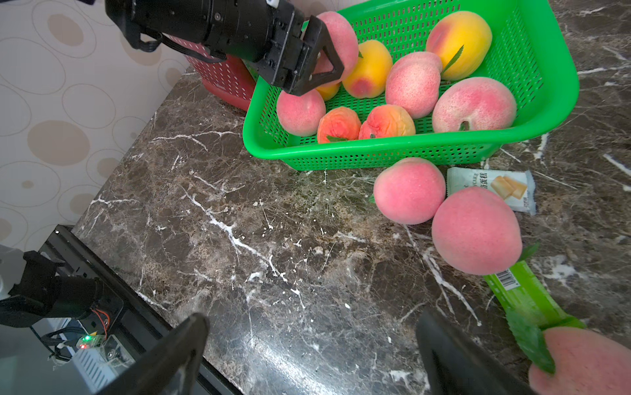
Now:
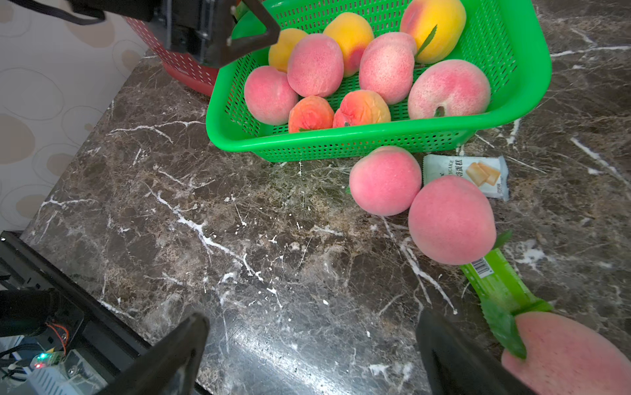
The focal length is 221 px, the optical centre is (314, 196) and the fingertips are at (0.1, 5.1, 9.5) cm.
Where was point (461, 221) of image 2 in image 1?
[486, 231]
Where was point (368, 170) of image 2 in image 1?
[392, 180]
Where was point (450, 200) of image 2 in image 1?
[474, 210]
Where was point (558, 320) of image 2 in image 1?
[590, 336]
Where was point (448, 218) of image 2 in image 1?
[472, 227]
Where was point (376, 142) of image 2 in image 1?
[400, 153]
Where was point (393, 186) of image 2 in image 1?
[417, 195]
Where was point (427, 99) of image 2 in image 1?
[451, 114]
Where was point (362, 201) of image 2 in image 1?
[387, 209]
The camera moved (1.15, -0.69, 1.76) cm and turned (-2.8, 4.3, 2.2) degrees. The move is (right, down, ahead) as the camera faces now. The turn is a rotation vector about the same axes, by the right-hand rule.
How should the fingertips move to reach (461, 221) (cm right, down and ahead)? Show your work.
In image 1: (486, 231)
Lens distortion: small
With the camera's turn undone = (486, 231) rotated by (2.8, -4.3, -2.2) degrees = (461, 213)
Disparity in y = 213 - 221 = -8 px, too small to triangulate
Depth ~ 19.1 cm
Right of the camera = (x - centre x) * depth / focal length = (461 - 314) * 19.1 / 221 = 12.7 cm
Down from the camera = (y - centre y) * depth / focal length = (221 - 196) * 19.1 / 221 = 2.2 cm
From the fingertips = (right, down, depth) - fingertips = (12.7, 2.2, 19.1) - (0.1, 5.1, 9.5) = (12.6, -2.9, 9.6) cm
Would closing now pinch that exact spot? no
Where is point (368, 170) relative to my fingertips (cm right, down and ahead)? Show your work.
In image 1: (392, 180)
Lens distortion: small
With the camera's turn undone = (392, 180) rotated by (2.8, -4.3, -2.2) degrees = (373, 167)
Disparity in x = 373 - 368 = 5 px, too small to triangulate
Depth ~ 23.3 cm
Right of the camera ~ 5.7 cm
Down from the camera ~ -2.5 cm
From the fingertips = (right, down, depth) - fingertips = (5.7, -2.5, 23.3) - (0.1, 5.1, 9.5) = (5.6, -7.6, 13.8) cm
Would closing now pinch that exact spot? no
